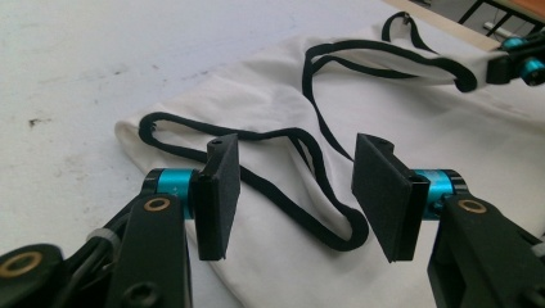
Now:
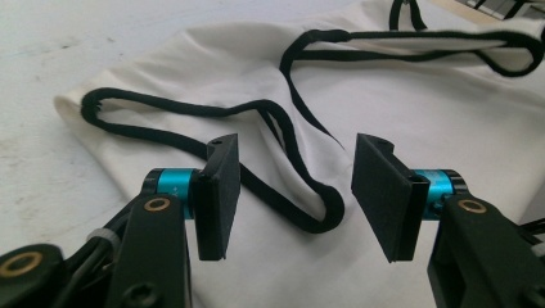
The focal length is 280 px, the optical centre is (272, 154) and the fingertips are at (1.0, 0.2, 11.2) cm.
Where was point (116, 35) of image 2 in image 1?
[160, 62]
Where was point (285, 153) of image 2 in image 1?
[315, 177]
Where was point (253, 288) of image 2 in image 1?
[289, 297]
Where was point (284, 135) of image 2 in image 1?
[314, 161]
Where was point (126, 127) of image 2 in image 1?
[173, 147]
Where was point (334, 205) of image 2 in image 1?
[359, 227]
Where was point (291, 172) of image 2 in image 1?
[319, 195]
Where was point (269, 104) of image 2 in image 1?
[299, 132]
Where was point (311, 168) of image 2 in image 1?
[337, 192]
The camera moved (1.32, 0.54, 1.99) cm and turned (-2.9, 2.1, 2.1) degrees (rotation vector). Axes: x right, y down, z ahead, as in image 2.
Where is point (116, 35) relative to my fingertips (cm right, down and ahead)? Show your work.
In image 1: (160, 62)
Lens distortion: small
Without the rotation = (160, 62) rotated by (2.9, -2.1, -2.1) degrees = (142, 49)
Shift in x = 142 - 116 = 26 px
Pixels from centre = 142 - 272 = -130 px
Depth = (focal length * move right - pixels from centre * move ahead) / shift = (280 * 1.32 - (-130) * 1.99) / 26 = (369.6 - (-258.7)) / 26 = 628.3 / 26 = 24.2 cm
Right of the camera ≈ -13.7 cm
Down from the camera ≈ -10.4 cm
Offset = (right, down, depth) - fingertips = (-13.7, -10.4, 24.2) - (1.0, 0.2, 11.2) = (-14.7, -10.6, 13.0) cm
Between the fingers? no
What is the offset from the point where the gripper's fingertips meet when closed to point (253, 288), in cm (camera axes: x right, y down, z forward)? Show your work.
In image 1: (289, 297)
Lens distortion: small
Without the rotation = (289, 297) rotated by (2.9, -2.1, -2.1) degrees = (283, 279)
Shift in x = 283 - 253 = 30 px
Pixels from centre = 283 - 272 = 11 px
Depth = (focal length * move right - pixels from centre * move ahead) / shift = (280 * 1.32 - 11 * 1.99) / 30 = (369.6 - 21.89) / 30 = 347.71 / 30 = 11.6 cm
Right of the camera = (x - centre x) * depth / focal length = (253 - 272) * 11.6 / 280 = -0.8 cm
Down from the camera = (y - centre y) * depth / focal length = (288 - 154) * 11.6 / 280 = 5.6 cm
Offset = (right, down, depth) - fingertips = (-0.8, 5.6, 11.6) - (1.0, 0.2, 11.2) = (-1.8, 5.4, 0.4) cm
Between the fingers? no
